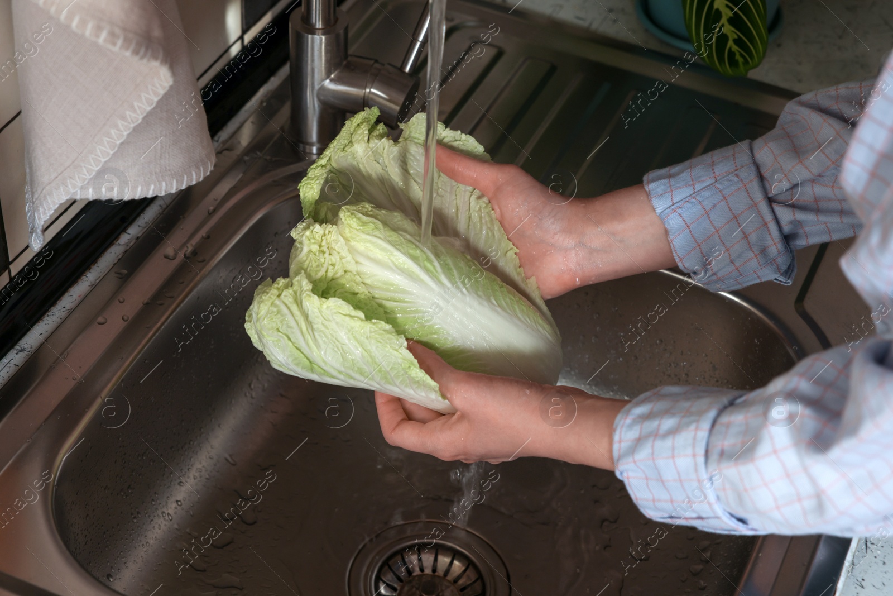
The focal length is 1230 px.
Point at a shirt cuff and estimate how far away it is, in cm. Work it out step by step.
Pixel: (721, 219)
Endpoints: (681, 163), (784, 283)
Size in the image = sqrt((784 - 681)^2 + (283 - 163)^2) = 158 px
Physical size ≈ 11.5 cm
Distance from the camera = focal length * physical size / size in the image = 1230 * 11.5 / 158 = 89.5 cm
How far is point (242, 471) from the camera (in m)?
0.925
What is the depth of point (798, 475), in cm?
66.1
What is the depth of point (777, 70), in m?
1.156
